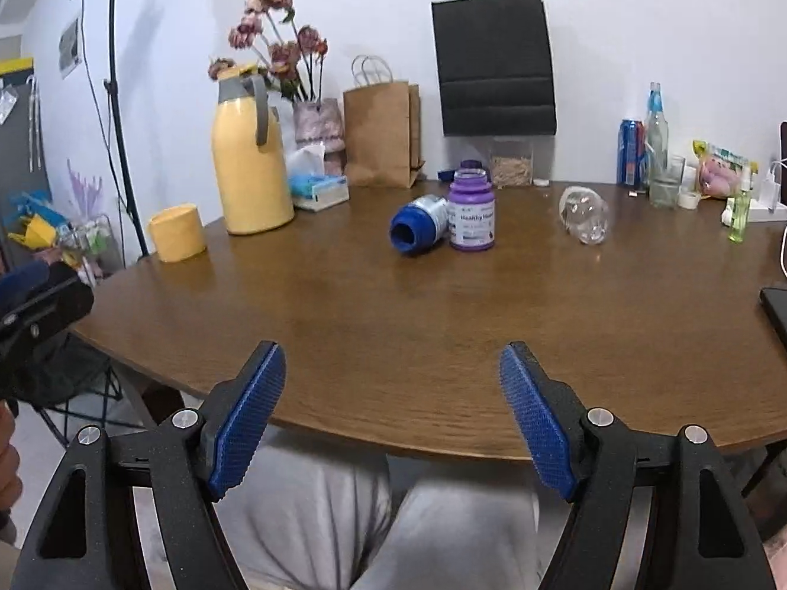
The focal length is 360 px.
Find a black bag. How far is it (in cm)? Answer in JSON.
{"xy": [492, 42], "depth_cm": 66.2}
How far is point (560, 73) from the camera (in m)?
0.737
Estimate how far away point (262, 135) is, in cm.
57.2
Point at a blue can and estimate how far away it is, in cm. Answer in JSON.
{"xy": [629, 172], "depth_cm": 72.9}
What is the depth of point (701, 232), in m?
0.455
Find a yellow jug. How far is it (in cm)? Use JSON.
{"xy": [245, 138], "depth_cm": 57.4}
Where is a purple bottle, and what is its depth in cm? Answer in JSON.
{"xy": [472, 202], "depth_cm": 44.9}
